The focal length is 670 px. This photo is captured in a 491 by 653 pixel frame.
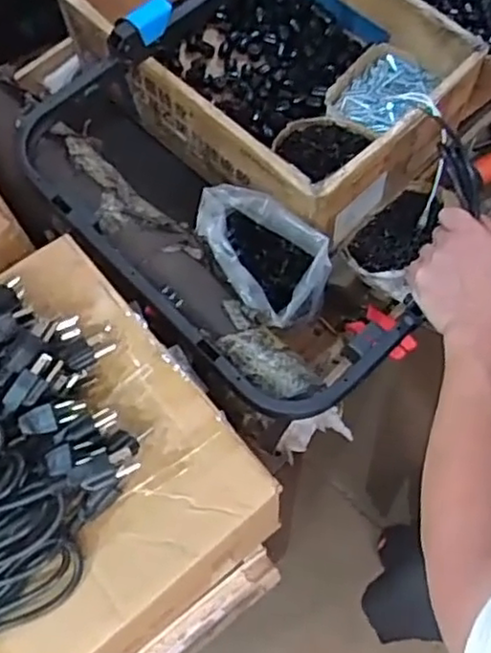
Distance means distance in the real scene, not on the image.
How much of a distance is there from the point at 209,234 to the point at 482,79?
18.93 inches

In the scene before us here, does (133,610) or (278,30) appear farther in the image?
(278,30)

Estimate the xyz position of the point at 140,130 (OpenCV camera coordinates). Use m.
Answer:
(-0.164, -0.306, 1.050)

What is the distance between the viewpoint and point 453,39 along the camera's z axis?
34.84 inches

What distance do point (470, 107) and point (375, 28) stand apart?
18.6 cm

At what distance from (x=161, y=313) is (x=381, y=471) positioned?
942 millimetres

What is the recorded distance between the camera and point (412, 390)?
1.491 metres

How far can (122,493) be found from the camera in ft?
1.938

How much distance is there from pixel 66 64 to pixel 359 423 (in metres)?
0.931

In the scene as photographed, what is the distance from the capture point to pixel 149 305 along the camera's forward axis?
0.694 meters

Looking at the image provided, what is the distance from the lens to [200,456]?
598 millimetres

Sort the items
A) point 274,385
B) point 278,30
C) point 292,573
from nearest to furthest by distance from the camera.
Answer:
point 274,385
point 278,30
point 292,573

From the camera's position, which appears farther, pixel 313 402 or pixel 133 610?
pixel 313 402

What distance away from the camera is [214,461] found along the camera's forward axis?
0.595 m

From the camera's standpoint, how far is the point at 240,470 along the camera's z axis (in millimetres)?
589

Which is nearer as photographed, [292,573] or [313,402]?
[313,402]

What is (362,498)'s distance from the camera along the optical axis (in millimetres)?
1467

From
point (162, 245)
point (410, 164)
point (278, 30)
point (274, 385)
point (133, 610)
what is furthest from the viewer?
point (278, 30)

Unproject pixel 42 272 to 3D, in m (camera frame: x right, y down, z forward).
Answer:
(-0.199, -0.053, 0.669)

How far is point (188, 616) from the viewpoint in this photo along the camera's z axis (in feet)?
2.659

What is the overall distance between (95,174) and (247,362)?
0.290 meters

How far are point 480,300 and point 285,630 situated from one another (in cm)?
102.8

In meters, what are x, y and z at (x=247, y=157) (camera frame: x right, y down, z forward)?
(0.003, -0.210, 0.829)
